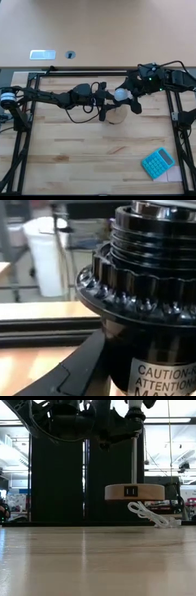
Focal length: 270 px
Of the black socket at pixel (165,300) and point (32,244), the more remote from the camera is point (32,244).
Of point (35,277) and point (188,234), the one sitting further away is point (35,277).
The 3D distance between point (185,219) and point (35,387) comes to six centimetres.
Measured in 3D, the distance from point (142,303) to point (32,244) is two hundred twenty-eight centimetres.
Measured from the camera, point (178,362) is eight centimetres away.
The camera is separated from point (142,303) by seven centimetres.
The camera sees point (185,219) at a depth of seven centimetres.
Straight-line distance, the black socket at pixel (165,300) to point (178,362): two centimetres.
